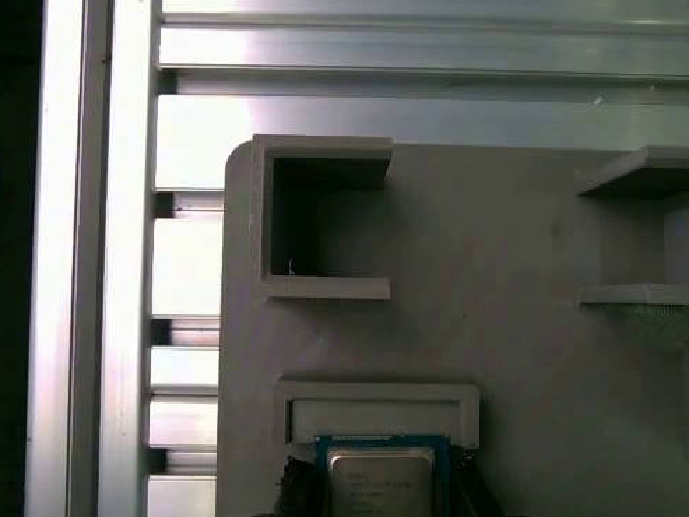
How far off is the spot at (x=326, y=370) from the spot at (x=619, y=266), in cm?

Estimated: 9.6cm.

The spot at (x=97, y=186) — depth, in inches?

Approximately 7.0in.

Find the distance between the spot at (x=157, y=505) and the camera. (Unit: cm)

I'd say 17.0cm.

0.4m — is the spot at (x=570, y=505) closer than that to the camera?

Yes

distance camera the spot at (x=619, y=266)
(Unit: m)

0.168m, roughly.

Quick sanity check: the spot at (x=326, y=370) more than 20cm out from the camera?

No

